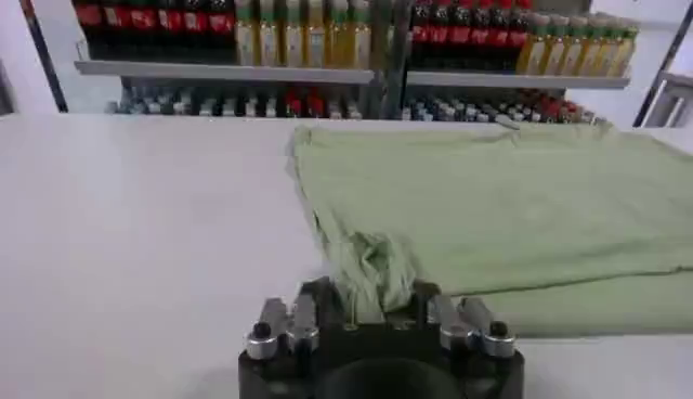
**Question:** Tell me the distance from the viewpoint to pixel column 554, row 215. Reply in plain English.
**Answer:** Its depth is about 12.2 in.

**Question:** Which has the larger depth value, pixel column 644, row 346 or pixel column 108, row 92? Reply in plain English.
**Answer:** Pixel column 108, row 92 is further away.

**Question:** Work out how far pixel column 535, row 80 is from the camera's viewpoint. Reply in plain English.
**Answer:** Approximately 50.0 in.

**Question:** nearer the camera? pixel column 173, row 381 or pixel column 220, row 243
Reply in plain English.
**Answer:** Pixel column 173, row 381 sits closer.

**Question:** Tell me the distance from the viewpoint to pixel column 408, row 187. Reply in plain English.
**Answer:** Depth: 13.4 in.

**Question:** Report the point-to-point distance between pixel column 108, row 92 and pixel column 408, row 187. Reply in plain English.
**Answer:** About 65.3 in apart.

